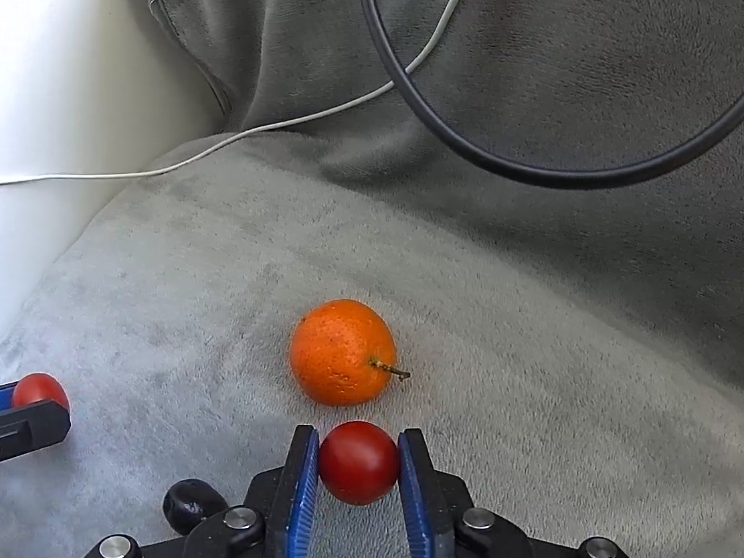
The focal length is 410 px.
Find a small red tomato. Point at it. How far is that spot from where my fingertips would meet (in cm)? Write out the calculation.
Where the fingertips would meet: at (356, 449), depth ≈ 12.9 cm
Small red tomato: at (359, 457), depth ≈ 10.9 cm
Forward = object depth - fingertip depth = 10.9 - 12.9 = -2.0 cm
Right of the fingertips ≈ 0.1 cm
Down from the fingertips ≈ -0.3 cm
Straight-line distance = √(forward² + right² + down²) = √((-2.0)² + 0.1² + (-0.3)²) = 2.0 cm
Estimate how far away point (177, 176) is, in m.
0.227
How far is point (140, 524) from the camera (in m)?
0.141
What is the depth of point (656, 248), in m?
0.132
